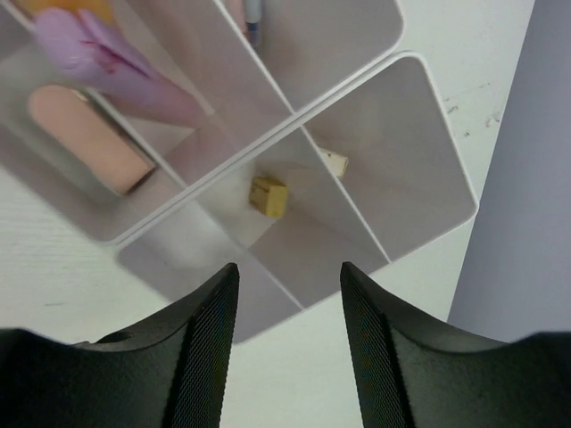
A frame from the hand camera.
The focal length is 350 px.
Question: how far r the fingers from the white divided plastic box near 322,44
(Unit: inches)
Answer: 4

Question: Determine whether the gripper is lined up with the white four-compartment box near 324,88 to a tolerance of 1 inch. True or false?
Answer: false

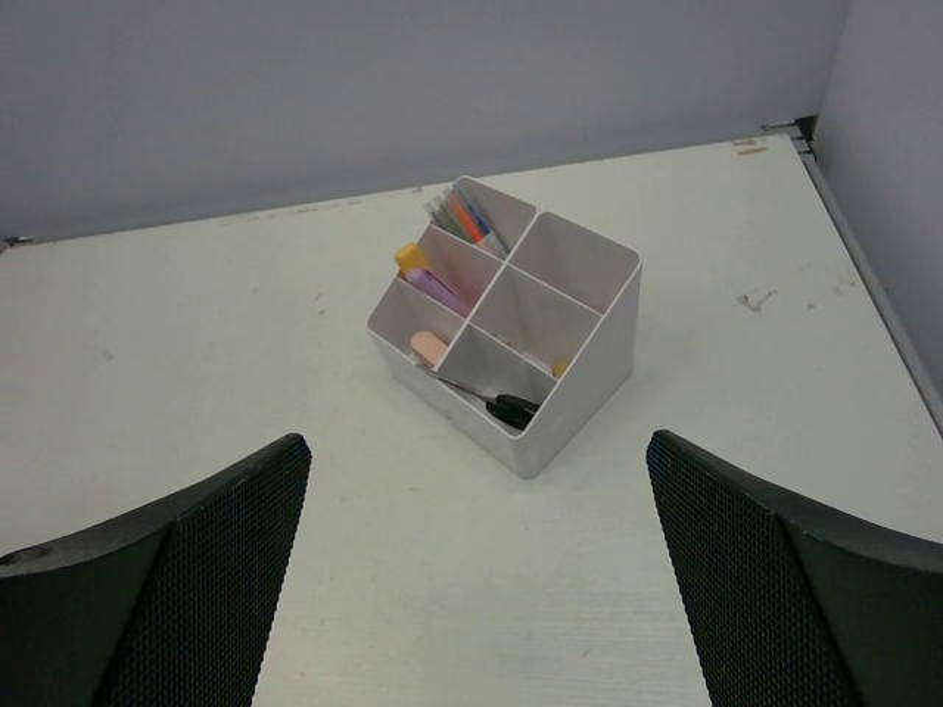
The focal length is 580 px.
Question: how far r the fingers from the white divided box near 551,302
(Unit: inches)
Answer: 12

